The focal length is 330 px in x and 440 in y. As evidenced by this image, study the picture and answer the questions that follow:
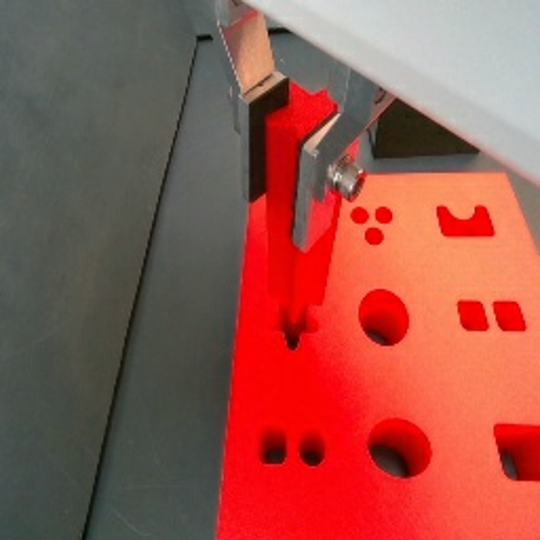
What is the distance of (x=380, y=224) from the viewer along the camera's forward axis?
0.910 feet

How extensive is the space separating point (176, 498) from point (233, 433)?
7.5 cm

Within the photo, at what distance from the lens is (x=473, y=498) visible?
7.32 inches

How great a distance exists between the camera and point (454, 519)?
0.598 feet

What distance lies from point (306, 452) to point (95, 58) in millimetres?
379

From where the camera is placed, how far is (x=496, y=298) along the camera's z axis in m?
0.239

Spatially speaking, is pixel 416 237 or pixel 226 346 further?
pixel 226 346

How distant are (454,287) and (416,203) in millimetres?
67

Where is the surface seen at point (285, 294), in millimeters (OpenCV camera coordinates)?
(12, 9, 187)

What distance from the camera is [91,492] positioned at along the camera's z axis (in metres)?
0.254

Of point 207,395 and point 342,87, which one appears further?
point 207,395

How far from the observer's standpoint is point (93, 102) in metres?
0.350

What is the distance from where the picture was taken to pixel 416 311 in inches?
9.45

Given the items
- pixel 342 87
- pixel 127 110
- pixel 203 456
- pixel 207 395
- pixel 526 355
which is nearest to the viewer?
pixel 342 87

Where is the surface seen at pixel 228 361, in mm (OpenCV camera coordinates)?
(-31, 59, 292)

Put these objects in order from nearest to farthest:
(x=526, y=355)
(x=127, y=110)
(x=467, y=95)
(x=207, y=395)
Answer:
(x=467, y=95)
(x=526, y=355)
(x=207, y=395)
(x=127, y=110)

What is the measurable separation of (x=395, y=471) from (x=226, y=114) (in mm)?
370

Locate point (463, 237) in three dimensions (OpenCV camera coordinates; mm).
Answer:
(161, -21, 265)

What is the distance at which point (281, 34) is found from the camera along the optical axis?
524 millimetres

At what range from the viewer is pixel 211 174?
39.8 centimetres

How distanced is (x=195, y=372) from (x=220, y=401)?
32 mm

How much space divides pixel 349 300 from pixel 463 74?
0.195 meters

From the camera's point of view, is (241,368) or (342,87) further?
(241,368)
